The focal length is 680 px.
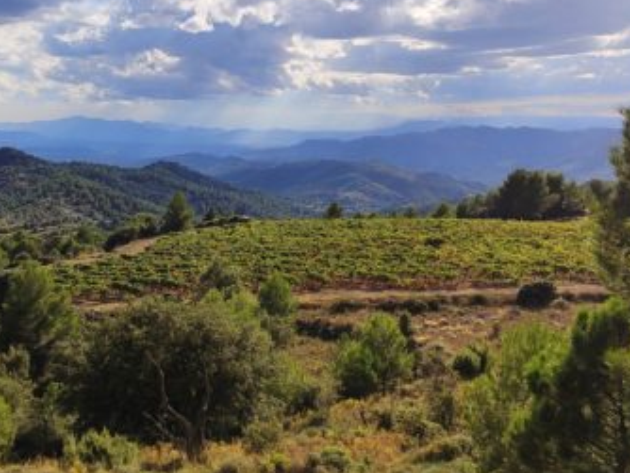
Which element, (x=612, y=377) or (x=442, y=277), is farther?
(x=442, y=277)

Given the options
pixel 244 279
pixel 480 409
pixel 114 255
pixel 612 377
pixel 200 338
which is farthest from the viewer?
pixel 114 255

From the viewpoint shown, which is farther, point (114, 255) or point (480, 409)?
point (114, 255)

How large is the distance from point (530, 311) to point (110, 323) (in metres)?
26.4

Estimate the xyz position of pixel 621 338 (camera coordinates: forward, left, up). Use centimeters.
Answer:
(1032, -402, -131)

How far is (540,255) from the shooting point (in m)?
53.8

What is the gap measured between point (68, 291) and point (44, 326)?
472 inches

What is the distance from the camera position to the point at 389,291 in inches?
1785

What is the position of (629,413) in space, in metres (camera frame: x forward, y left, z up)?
(9.73, -3.83, -2.16)

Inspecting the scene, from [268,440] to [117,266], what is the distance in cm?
4074

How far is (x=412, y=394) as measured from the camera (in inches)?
998

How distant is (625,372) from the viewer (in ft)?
30.7

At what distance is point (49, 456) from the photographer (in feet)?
58.2

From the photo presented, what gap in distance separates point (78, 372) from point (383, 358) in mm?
11767

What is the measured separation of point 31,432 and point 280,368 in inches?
309

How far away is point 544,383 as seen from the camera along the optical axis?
11301 millimetres

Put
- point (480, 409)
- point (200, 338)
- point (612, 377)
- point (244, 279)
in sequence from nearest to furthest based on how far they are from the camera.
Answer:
point (612, 377) < point (480, 409) < point (200, 338) < point (244, 279)

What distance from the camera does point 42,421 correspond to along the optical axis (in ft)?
63.2

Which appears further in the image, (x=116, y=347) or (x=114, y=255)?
(x=114, y=255)

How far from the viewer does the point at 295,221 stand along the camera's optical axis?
80.2 m

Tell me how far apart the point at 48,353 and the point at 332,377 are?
610 inches

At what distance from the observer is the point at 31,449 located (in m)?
18.4

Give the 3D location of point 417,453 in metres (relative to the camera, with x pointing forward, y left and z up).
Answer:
(16.71, -2.16, -4.81)
